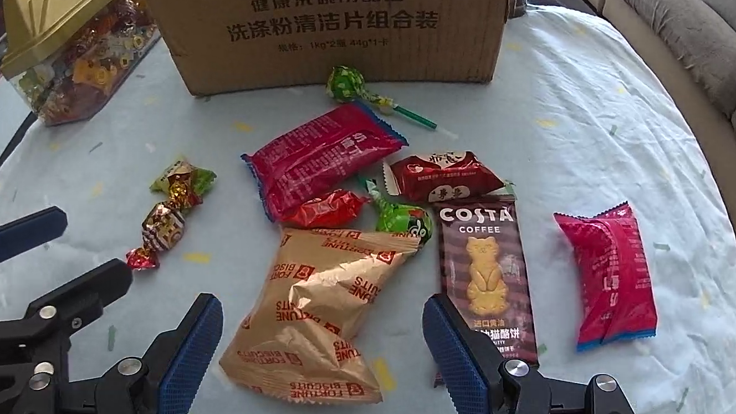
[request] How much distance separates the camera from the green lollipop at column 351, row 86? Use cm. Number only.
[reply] 20.7
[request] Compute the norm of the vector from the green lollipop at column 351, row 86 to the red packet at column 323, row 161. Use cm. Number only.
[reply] 6.6
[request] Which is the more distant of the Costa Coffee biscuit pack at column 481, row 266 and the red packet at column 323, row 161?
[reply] red packet
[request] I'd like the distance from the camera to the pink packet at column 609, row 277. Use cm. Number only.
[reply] 10.5
